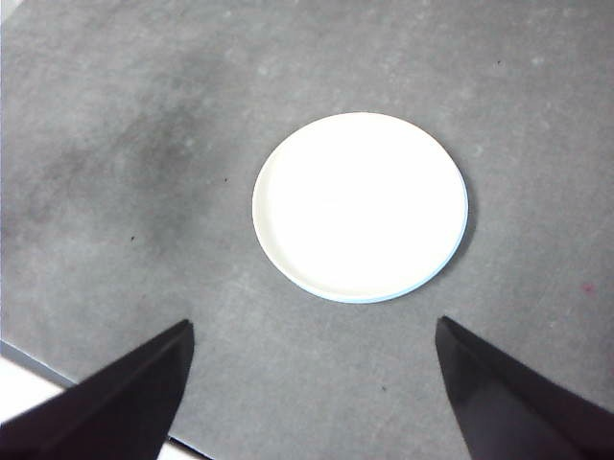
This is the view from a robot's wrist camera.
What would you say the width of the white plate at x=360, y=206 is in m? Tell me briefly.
I'd say 0.214 m.

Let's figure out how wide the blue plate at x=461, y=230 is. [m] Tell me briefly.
About 0.214 m across.

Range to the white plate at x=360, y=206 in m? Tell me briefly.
0.445 m.

